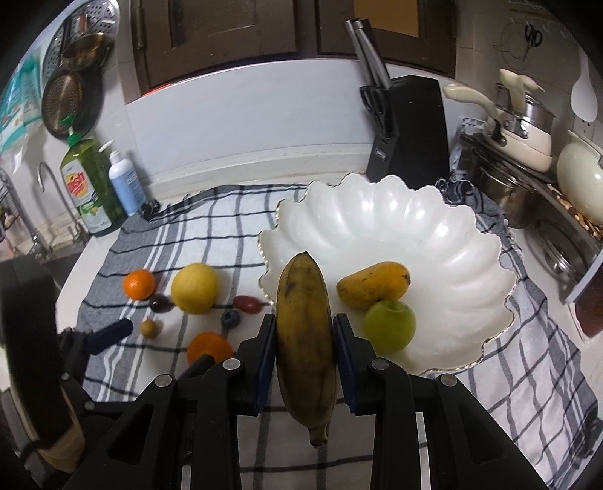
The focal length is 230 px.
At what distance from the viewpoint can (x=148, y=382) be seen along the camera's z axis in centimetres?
18.6

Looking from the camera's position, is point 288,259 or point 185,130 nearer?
point 288,259

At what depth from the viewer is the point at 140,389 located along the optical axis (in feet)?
0.586

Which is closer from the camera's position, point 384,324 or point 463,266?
point 384,324

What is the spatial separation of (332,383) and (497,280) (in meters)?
0.227

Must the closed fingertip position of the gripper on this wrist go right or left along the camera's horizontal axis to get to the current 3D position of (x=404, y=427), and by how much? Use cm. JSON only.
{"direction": "right", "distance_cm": 2.6}

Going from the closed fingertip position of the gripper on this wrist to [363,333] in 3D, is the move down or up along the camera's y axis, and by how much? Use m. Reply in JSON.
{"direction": "down", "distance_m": 0.035}

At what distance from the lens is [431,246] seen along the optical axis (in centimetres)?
29.0

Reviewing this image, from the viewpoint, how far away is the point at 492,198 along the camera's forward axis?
33.5 centimetres

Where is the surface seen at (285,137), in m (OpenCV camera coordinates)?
(-0.039, -0.250, 0.429)

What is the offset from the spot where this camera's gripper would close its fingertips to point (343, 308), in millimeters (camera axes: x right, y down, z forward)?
(39, 14, 107)

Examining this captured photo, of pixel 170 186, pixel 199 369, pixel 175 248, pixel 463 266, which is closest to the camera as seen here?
pixel 199 369

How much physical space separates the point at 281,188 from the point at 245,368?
386 millimetres

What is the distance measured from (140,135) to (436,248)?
59.9 cm

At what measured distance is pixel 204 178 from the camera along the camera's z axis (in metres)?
0.450

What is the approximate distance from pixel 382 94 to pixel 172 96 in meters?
0.388

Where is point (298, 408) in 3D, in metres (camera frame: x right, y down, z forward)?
(-0.003, 0.067, 0.090)

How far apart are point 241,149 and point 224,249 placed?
0.241 m

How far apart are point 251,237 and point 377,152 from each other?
0.285m

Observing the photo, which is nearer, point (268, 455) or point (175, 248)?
point (268, 455)

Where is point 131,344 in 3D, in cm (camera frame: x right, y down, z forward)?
(-21.6, 10.6, 21.6)

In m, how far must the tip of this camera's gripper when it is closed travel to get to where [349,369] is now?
0.055

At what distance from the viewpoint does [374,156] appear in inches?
16.22

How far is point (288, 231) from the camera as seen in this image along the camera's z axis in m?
0.272

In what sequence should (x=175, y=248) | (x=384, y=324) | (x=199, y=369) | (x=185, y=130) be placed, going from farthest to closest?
(x=185, y=130)
(x=175, y=248)
(x=384, y=324)
(x=199, y=369)

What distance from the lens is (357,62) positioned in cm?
31.7

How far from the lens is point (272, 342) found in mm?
98
